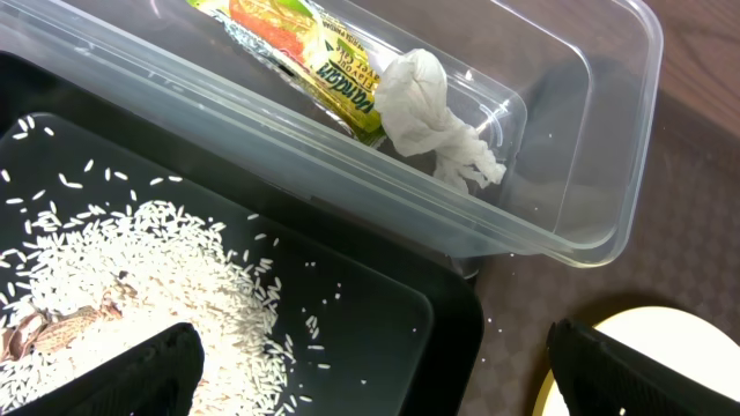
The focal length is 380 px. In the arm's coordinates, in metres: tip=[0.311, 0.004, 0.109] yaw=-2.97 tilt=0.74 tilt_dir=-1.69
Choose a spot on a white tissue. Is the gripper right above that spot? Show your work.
White tissue: pixel (422, 126)
Spot straight below the gripper: (316, 321)
Error right in the image ≈ 0.044 m
Error up in the image ≈ 0.098 m
Image right, in the arm's axes = (cos(yaw), sin(yaw)) = (cos(-2.97), sin(-2.97)) = (-0.985, -0.171)
Image up, in the arm's axes = (-sin(yaw), cos(yaw)) = (0.171, -0.985)
Move = error right × image right + error up × image up = 0.044 × (-0.985, -0.171) + 0.098 × (0.171, -0.985) = (-0.027, -0.104) m
Target = tip + move = (0.311, 0.004) + (-0.027, -0.104) = (0.284, -0.100) m
Distance to move = √((-0.027)² + (-0.104)²) = 0.107 m
Lined up (within 0.02 m)? 0.107 ≥ 0.02, so no
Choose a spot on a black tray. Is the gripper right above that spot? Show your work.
Black tray: pixel (401, 325)
Spot straight below the gripper: (316, 321)
Error right in the image ≈ 0.049 m
Error up in the image ≈ -0.001 m
Image right, in the arm's axes = (cos(yaw), sin(yaw)) = (cos(-2.97), sin(-2.97)) = (-0.985, -0.171)
Image up, in the arm's axes = (-sin(yaw), cos(yaw)) = (0.171, -0.985)
Move = error right × image right + error up × image up = 0.049 × (-0.985, -0.171) + (-0.001) × (0.171, -0.985) = (-0.048, -0.007) m
Target = tip + move = (0.311, 0.004) + (-0.048, -0.007) = (0.263, -0.003) m
Distance to move = √((-0.048)² + (-0.007)²) = 0.049 m
Lined up (within 0.02 m)? 0.049 ≥ 0.02, so no
